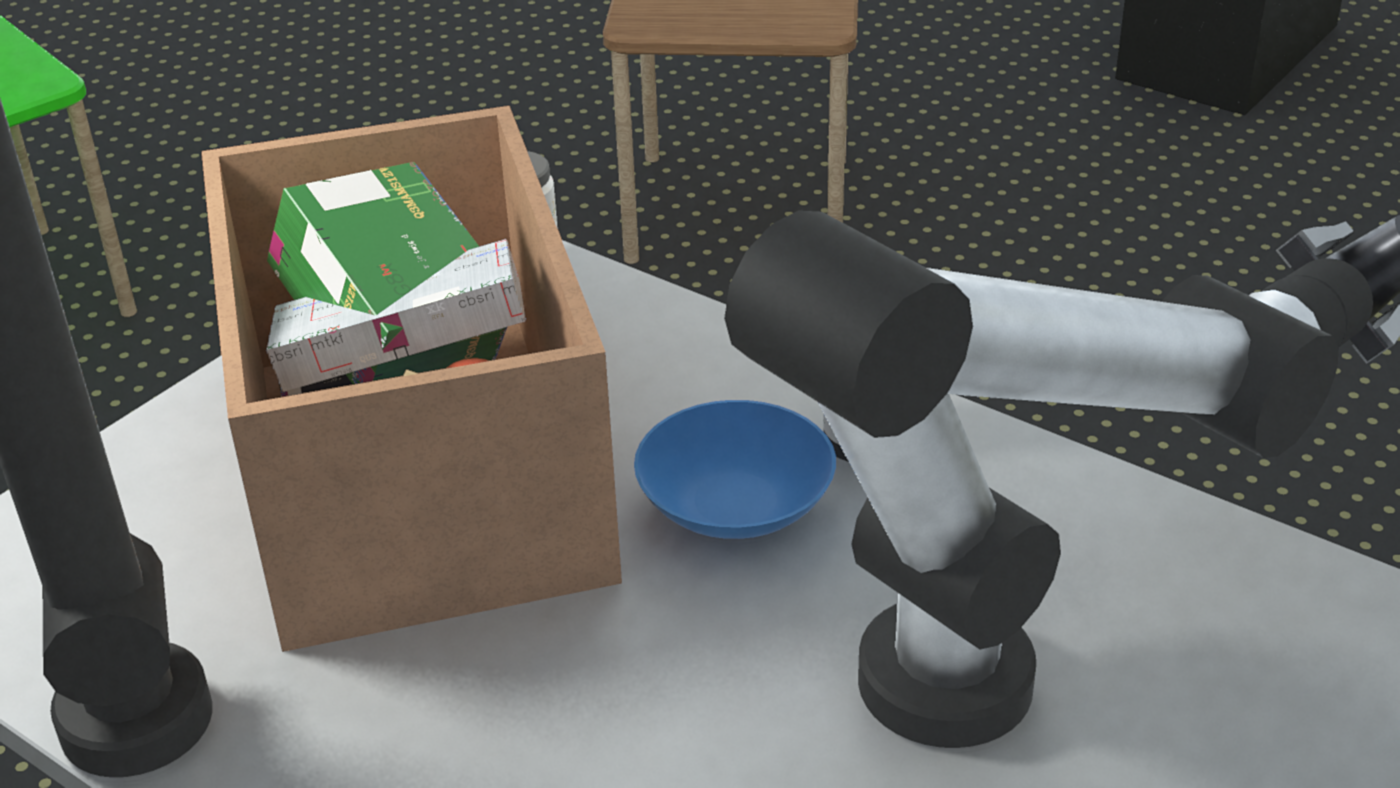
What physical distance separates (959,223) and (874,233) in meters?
0.17

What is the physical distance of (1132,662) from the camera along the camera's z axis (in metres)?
1.32

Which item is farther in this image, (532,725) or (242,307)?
(242,307)

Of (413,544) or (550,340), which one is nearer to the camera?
(413,544)

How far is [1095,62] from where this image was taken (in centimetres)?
400.1

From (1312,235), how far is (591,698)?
0.67 m

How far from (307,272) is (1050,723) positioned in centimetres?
65.3

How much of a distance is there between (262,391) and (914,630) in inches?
24.07

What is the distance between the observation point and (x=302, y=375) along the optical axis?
134.8cm

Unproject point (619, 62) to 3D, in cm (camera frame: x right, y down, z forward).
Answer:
(-14.0, -57.5, 315.1)

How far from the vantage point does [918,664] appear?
1255 millimetres

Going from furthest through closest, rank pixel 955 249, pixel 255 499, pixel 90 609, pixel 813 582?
pixel 955 249, pixel 813 582, pixel 255 499, pixel 90 609

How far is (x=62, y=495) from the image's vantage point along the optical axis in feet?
3.71

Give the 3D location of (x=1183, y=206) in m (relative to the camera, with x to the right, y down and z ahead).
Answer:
(0.934, -0.362, 3.509)

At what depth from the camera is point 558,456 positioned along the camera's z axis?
1.31 m

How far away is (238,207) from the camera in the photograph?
60.57 inches

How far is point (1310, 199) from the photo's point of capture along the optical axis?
11.539ft

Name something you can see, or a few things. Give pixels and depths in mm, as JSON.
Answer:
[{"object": "box", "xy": [422, 315], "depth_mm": 1343}]
